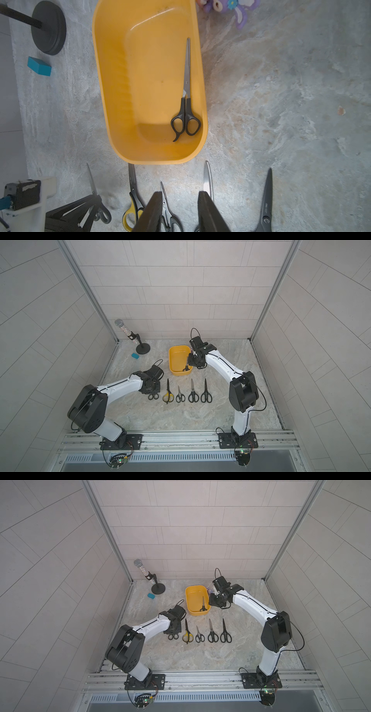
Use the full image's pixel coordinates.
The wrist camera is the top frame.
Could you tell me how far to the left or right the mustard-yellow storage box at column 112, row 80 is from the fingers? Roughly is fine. 12 centimeters to the left
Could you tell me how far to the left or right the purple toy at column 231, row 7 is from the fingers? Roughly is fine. 7 centimeters to the right
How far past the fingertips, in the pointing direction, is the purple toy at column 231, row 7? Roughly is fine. 17 centimeters
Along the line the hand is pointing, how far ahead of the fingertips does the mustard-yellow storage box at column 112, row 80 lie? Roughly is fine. 18 centimeters
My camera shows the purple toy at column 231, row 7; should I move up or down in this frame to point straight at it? Up
